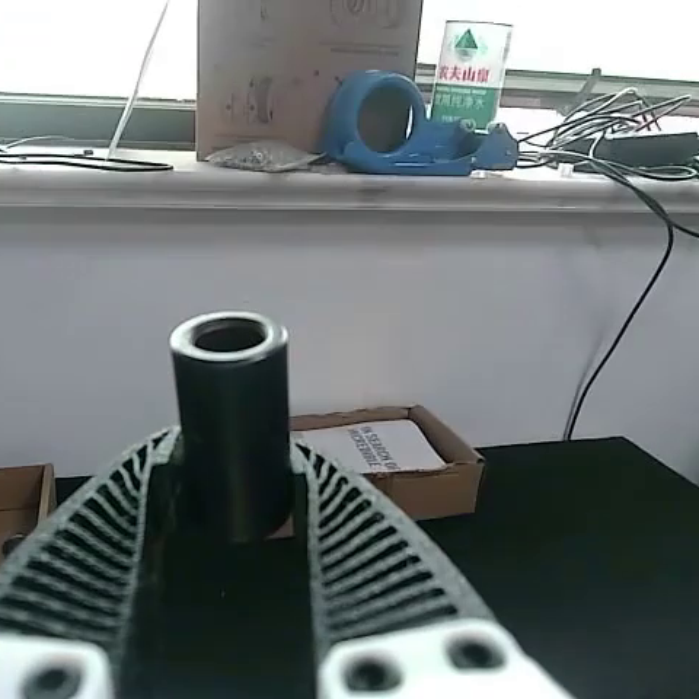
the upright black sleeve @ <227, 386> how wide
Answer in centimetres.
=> 1.9cm.
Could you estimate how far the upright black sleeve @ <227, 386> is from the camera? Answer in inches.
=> 4.4in.
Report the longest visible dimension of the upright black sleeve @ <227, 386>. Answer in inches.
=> 1.7in.
